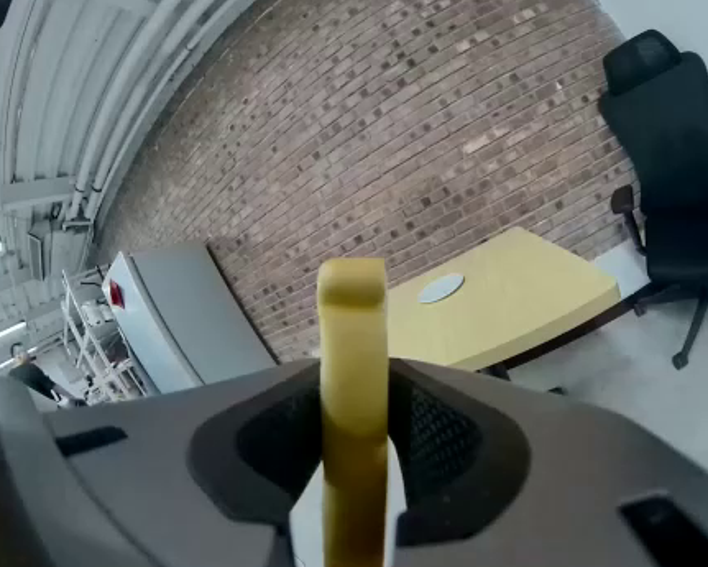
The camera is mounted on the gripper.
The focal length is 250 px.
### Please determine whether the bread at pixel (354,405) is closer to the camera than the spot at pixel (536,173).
Yes

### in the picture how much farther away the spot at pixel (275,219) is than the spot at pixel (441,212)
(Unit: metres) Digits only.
0.31

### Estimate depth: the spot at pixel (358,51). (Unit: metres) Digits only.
0.91

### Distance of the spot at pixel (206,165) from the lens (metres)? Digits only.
1.46

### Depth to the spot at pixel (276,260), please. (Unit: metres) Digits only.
1.51

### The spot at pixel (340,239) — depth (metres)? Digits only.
1.32

